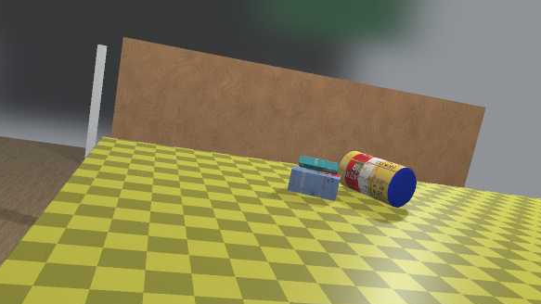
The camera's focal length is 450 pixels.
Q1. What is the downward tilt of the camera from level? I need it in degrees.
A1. Roughly 9°.

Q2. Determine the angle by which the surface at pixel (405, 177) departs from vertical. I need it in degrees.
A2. Roughly 1°.

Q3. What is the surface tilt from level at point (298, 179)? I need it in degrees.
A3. Roughly 90°.

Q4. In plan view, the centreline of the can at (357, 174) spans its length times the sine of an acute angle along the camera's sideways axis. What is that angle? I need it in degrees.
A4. Roughly 37°.

